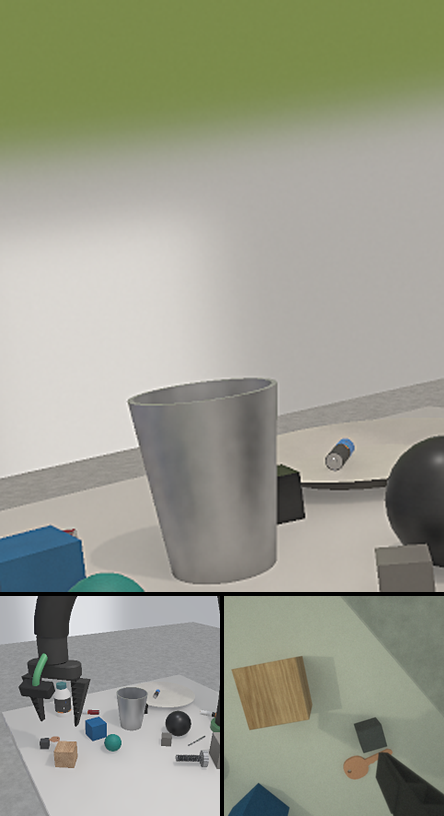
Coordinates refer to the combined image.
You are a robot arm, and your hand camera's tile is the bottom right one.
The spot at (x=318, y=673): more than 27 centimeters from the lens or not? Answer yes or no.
no
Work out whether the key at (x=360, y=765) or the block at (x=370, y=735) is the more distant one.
key
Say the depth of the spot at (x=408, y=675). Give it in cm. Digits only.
18.3
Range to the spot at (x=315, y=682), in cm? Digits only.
18.0
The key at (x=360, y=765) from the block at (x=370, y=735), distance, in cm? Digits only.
4.3
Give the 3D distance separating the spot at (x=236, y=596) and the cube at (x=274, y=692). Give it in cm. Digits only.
9.0
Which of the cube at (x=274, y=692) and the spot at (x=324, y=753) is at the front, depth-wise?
cube at (x=274, y=692)
